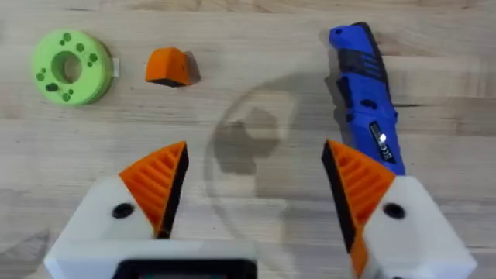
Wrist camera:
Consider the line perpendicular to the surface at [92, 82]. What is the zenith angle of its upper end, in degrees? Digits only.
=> 2
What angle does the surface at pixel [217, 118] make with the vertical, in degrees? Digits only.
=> 90
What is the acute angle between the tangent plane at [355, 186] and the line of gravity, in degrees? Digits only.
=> 23
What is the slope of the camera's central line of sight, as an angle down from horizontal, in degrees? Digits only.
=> 83
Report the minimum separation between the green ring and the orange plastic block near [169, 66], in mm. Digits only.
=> 79
